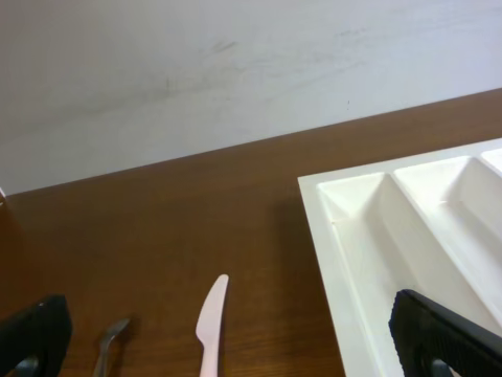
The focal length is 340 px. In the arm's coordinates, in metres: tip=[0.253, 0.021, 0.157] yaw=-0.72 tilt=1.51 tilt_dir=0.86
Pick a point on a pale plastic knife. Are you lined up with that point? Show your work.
Pale plastic knife: pixel (207, 330)
Where the gripper would land if lowered straight down: below the picture
Offset right in the picture ≈ -0.062 m
Offset up in the picture ≈ 0.125 m
Picture right, in the arm's axes = (cos(yaw), sin(yaw)) = (cos(-0.72), sin(-0.72)) = (0.752, -0.659)
Picture up, in the arm's axes = (-sin(yaw), cos(yaw)) = (0.659, 0.752)
Move = offset right · picture right + offset up · picture up = -0.062 · (0.752, -0.659) + 0.125 · (0.659, 0.752) = (0.036, 0.135) m
Target = tip + move = (0.253, 0.021) + (0.036, 0.135) = (0.289, 0.156) m
Distance to move = √(0.036² + 0.135²) = 0.140 m
Lined up (within 0.02 m)? 0.140 ≥ 0.02, so no
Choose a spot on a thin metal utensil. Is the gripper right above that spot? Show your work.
Thin metal utensil: pixel (114, 329)
Where the gripper would land if lowered straight down: below the picture
Offset right in the picture ≈ -0.150 m
Offset up in the picture ≈ 0.137 m
Picture right, in the arm's axes = (cos(yaw), sin(yaw)) = (cos(-0.72), sin(-0.72)) = (0.752, -0.659)
Picture up, in the arm's axes = (-sin(yaw), cos(yaw)) = (0.659, 0.752)
Move = offset right · picture right + offset up · picture up = -0.150 · (0.752, -0.659) + 0.137 · (0.659, 0.752) = (-0.023, 0.202) m
Target = tip + move = (0.253, 0.021) + (-0.023, 0.202) = (0.230, 0.223) m
Distance to move = √((-0.023)² + 0.202²) = 0.203 m
Lined up (within 0.02 m)? 0.203 ≥ 0.02, so no
